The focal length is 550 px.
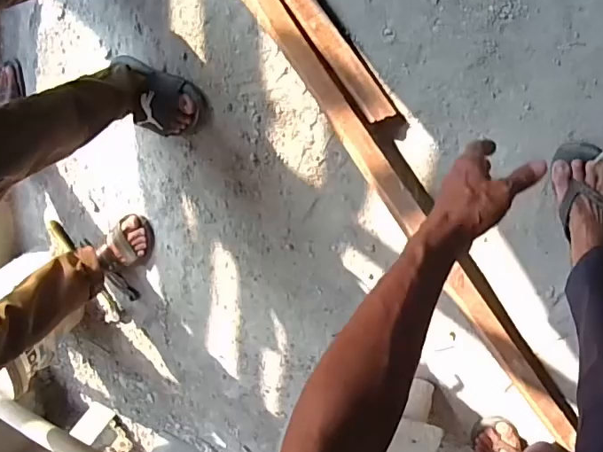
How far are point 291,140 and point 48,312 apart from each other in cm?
67.0

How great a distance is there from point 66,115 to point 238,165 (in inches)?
14.68

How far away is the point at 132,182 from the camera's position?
4.049 feet

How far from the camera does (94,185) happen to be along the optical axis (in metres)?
1.306

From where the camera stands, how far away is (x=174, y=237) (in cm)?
124.5

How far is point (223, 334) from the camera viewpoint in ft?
4.342

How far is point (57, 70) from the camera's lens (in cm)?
120.3

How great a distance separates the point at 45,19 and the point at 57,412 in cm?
133.2

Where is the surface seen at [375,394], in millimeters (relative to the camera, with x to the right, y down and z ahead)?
(49, 120, 376)

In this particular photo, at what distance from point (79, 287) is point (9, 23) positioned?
0.688 metres

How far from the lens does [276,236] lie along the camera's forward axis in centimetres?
111.1

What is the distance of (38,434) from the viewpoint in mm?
1175

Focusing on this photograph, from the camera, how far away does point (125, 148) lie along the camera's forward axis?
1.202 m

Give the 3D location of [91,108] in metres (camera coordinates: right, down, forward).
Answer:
(-0.372, -0.195, 0.878)

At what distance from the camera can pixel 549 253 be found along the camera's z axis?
2.843ft

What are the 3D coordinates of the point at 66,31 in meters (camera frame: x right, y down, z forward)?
(-0.583, -0.436, 1.143)
